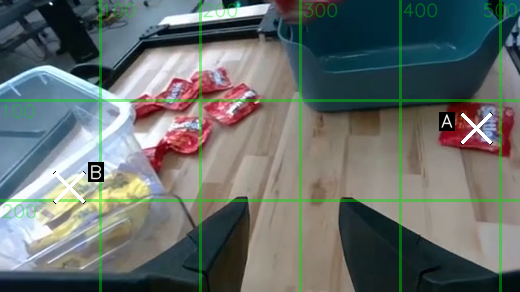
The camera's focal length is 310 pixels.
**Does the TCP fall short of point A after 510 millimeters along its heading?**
Nope.

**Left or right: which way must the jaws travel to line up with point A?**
right

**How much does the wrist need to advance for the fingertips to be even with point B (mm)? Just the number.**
145

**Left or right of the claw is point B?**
left

